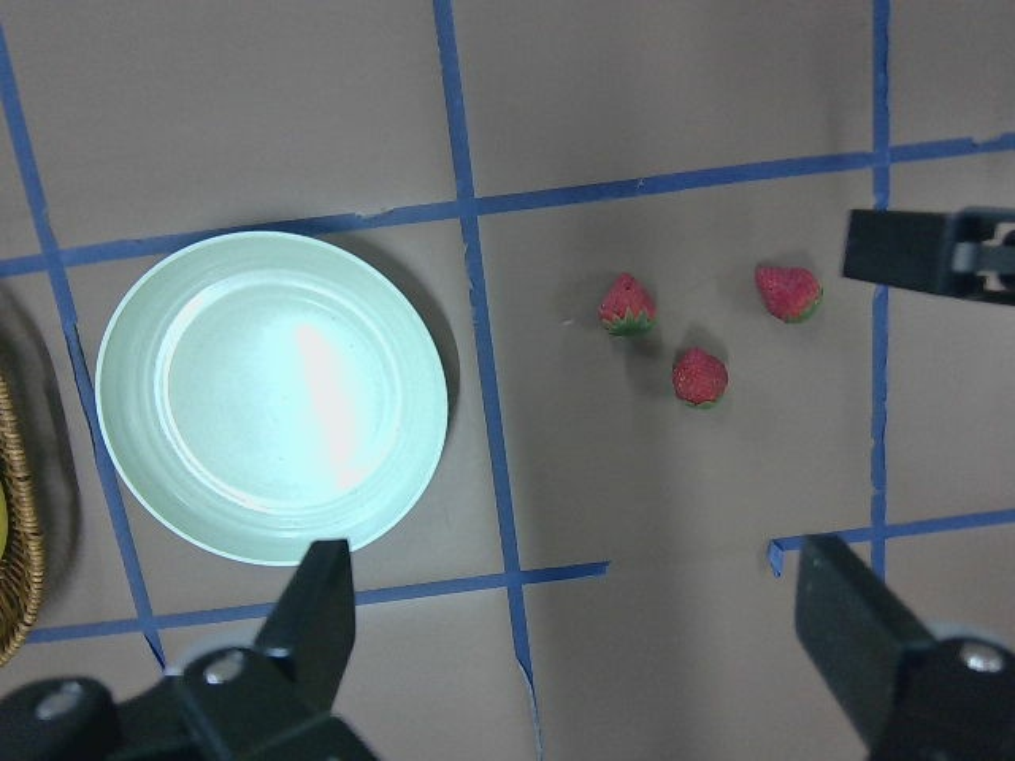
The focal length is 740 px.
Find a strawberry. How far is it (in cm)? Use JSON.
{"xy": [790, 289], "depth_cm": 41.5}
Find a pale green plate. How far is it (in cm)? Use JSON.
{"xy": [273, 389], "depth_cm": 43.8}
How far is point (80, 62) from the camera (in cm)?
39.6
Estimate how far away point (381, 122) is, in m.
0.410
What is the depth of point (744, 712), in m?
0.513
